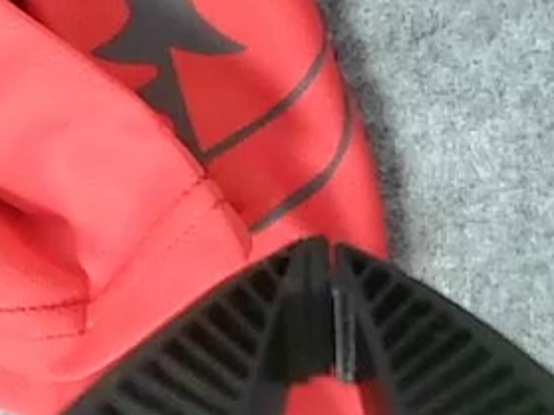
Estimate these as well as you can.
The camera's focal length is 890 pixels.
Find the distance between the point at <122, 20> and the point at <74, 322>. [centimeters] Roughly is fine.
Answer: 7 cm
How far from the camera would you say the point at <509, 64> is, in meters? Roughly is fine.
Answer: 0.22 m
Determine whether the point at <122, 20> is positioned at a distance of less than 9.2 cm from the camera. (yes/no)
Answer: no
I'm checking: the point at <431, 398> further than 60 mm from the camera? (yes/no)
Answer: yes
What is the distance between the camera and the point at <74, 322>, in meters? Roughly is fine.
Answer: 0.21 m
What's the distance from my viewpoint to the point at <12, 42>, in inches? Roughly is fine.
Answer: 7 in
